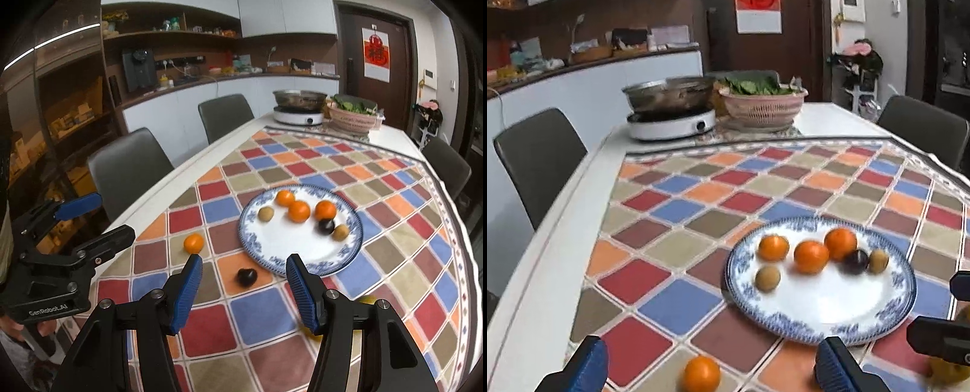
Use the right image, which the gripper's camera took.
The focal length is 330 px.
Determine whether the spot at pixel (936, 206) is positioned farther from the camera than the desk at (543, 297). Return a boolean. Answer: true
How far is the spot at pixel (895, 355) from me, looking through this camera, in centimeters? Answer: roughly 25.5 cm
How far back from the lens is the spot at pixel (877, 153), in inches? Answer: roughly 29.5 in
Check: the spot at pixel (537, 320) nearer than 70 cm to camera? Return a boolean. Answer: true
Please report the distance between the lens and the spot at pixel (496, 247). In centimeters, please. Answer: roughly 100.3 cm
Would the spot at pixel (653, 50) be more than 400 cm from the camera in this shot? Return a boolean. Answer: false
